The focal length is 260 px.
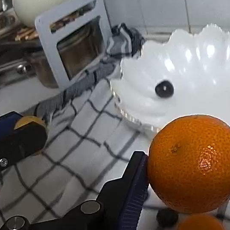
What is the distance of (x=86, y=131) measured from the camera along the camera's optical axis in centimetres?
42.3

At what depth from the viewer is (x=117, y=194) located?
0.09 metres

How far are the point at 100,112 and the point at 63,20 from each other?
0.673ft

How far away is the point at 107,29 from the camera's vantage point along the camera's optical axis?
57.2 cm

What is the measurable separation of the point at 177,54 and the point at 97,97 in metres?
0.16

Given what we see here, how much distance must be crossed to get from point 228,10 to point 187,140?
408mm

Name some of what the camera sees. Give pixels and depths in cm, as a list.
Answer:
- orange (196, 163): 10.0 cm

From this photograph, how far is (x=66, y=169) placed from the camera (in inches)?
14.48

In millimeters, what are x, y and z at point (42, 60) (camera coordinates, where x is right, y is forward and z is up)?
(-156, 529, 106)

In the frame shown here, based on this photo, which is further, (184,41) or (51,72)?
(51,72)

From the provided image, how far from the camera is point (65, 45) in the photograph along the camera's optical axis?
20.11 inches

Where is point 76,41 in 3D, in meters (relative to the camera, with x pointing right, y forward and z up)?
(-0.084, 0.526, 0.146)

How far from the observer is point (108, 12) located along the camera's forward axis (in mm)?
586

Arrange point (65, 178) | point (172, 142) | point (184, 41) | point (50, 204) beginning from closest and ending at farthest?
1. point (172, 142)
2. point (50, 204)
3. point (65, 178)
4. point (184, 41)

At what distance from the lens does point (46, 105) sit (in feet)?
1.61

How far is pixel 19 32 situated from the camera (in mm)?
560

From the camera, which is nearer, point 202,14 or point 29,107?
point 202,14

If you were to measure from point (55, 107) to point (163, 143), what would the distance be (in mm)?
393
